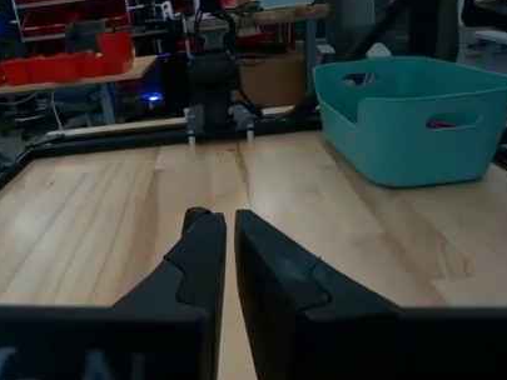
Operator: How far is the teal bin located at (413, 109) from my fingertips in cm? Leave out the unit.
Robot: 42.5
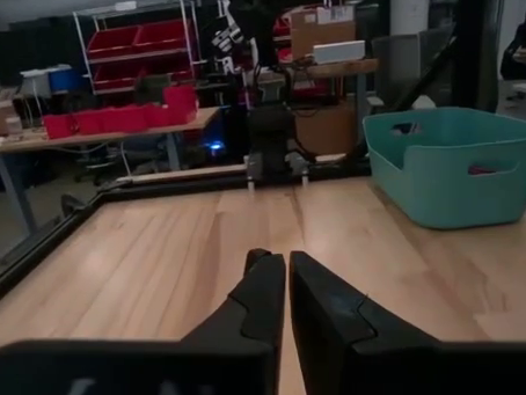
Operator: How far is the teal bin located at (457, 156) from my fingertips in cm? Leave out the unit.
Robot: 42.6
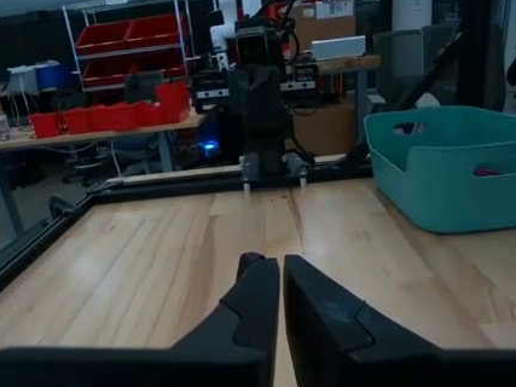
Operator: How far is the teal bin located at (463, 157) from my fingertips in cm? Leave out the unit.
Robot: 42.6
